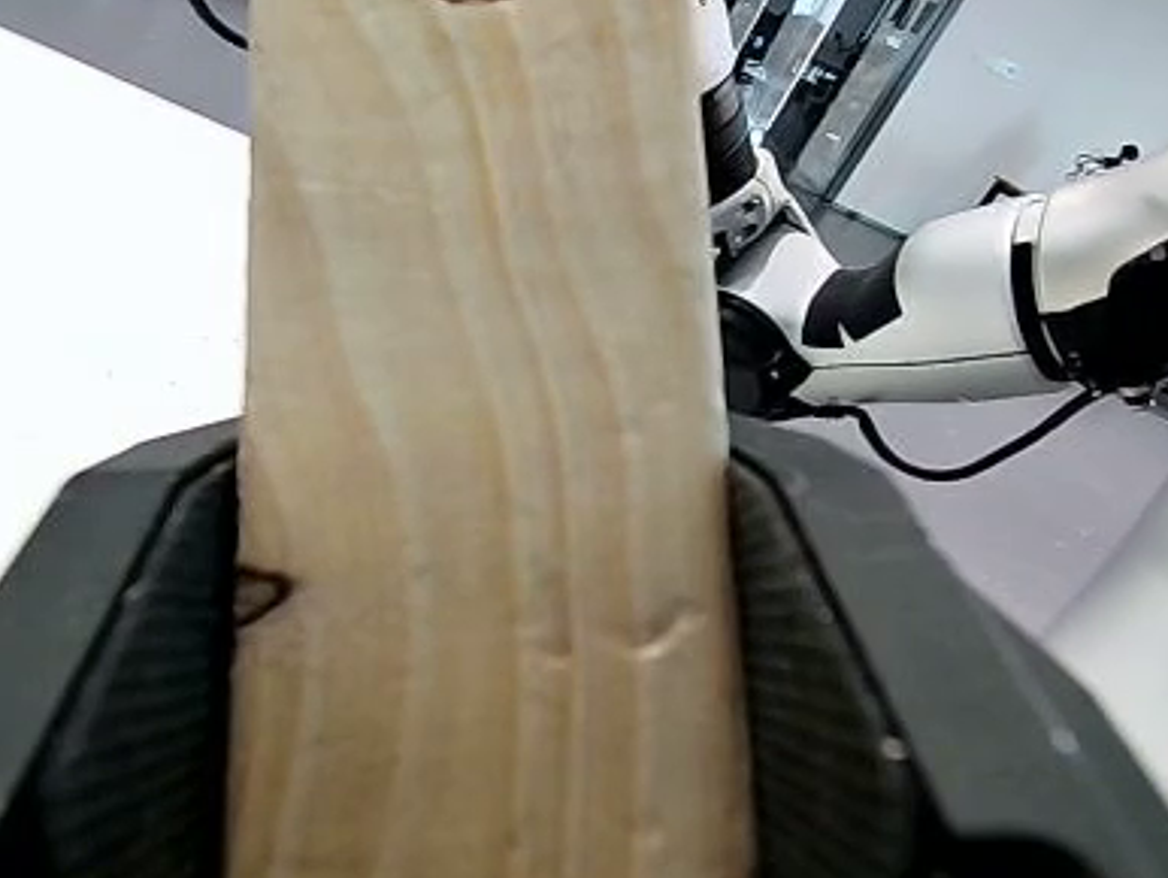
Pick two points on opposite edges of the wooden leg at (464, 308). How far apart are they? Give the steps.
Real span: about 4.0 cm
Edge pixels: (252, 308), (712, 308)
Apparent span = 712 - 252 = 460 px
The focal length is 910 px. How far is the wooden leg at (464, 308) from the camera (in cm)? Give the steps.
Distance from the camera = focal length * real span / apparent span = 910 * 4.0 / 460 = 7.9 cm
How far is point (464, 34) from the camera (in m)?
0.08
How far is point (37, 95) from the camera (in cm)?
67.7
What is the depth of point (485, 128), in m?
0.08
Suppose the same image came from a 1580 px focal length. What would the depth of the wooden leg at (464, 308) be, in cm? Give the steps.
Distance from the camera = focal length * real span / apparent span = 1580 * 4.0 / 460 = 13.7 cm
